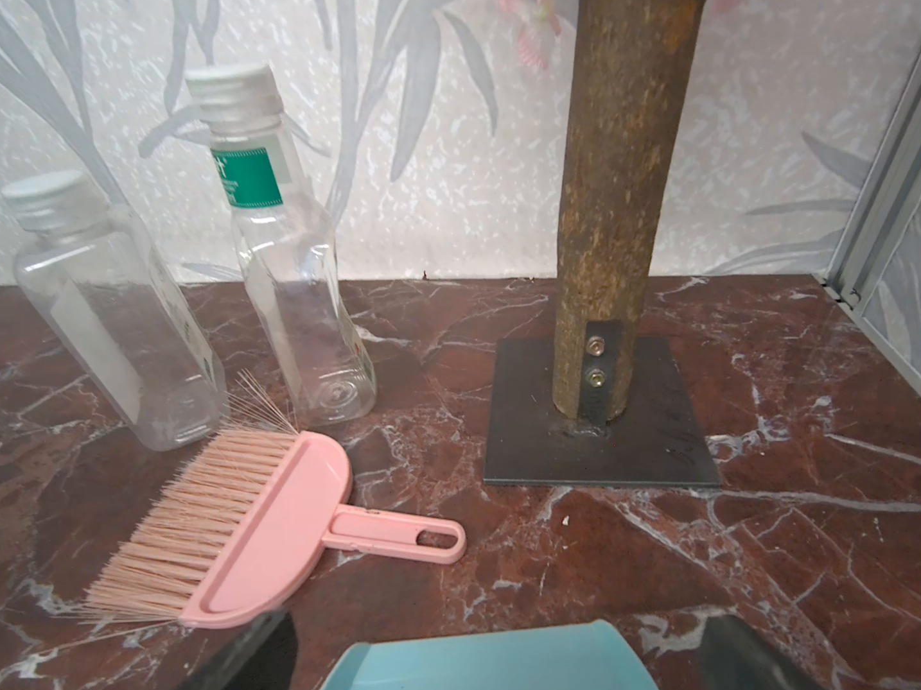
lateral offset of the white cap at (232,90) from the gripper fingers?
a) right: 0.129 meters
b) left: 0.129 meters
b
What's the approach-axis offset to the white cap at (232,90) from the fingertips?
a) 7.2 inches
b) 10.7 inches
a
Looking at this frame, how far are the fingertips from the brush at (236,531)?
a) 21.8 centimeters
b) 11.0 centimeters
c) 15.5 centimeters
a
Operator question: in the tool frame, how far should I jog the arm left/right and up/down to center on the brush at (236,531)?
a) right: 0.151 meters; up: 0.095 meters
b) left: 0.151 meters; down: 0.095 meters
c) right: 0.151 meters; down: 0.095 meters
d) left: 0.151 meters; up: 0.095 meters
b
